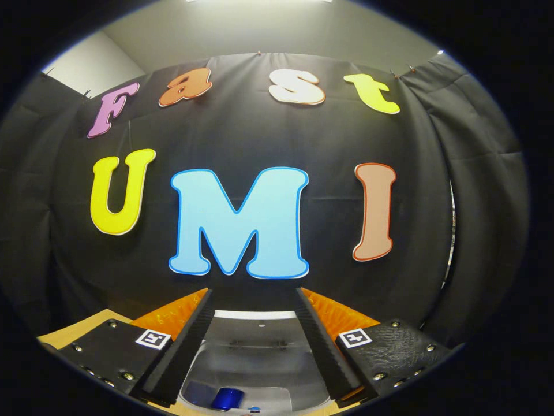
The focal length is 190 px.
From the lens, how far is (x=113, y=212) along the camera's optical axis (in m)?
0.404

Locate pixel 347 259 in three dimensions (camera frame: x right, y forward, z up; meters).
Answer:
(0.192, 0.450, -0.153)

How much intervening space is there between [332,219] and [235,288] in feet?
1.020

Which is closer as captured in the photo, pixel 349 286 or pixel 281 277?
pixel 281 277

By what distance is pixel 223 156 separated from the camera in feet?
1.459

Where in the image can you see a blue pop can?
(228, 397)

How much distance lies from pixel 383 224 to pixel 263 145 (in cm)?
41.0

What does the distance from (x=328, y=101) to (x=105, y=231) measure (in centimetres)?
86.2

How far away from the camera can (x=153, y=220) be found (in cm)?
41.9

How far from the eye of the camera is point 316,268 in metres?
0.436

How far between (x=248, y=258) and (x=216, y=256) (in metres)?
0.078

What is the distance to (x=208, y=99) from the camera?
47.0 cm

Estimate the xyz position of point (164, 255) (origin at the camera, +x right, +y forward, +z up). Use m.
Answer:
(-0.301, 0.413, -0.146)

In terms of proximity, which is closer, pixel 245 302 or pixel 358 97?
pixel 245 302

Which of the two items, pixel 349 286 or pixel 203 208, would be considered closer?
pixel 203 208

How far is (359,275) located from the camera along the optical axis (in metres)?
0.460

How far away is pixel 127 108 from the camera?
0.456 m

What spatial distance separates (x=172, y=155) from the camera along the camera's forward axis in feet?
1.449
